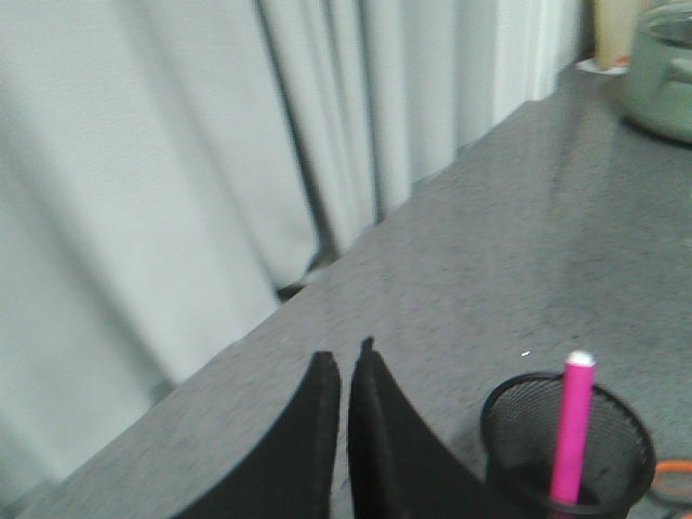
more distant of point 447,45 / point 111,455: point 447,45
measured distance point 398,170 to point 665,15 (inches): 17.3
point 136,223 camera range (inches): 15.2
